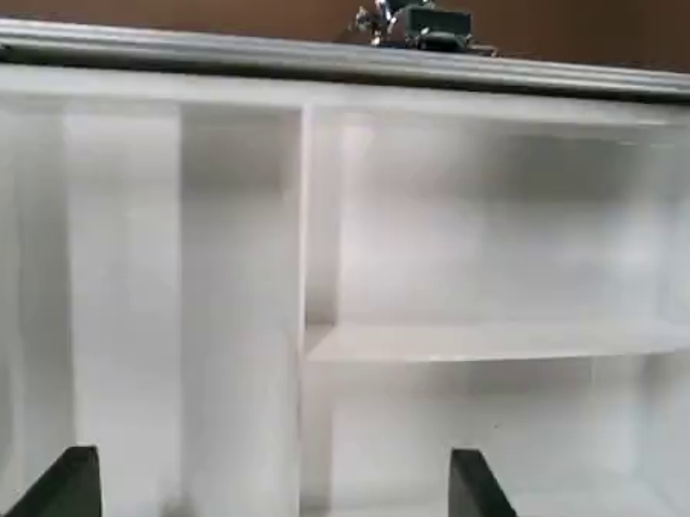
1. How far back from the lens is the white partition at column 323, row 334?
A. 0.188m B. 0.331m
A.
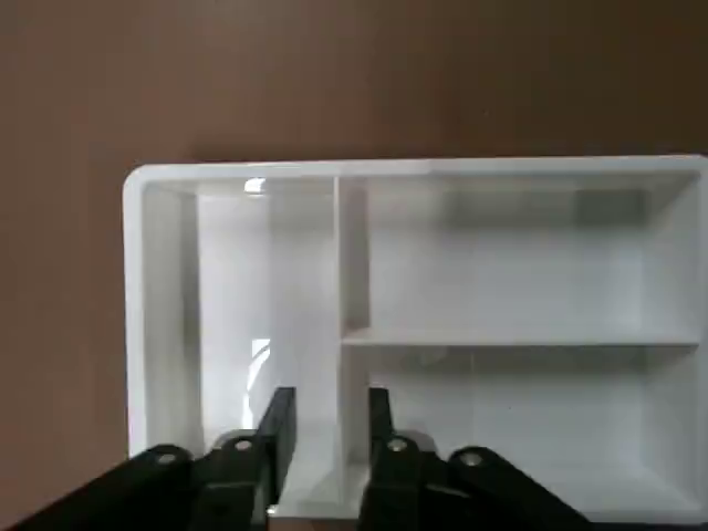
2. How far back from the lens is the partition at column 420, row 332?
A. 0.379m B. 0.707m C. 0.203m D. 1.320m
C.
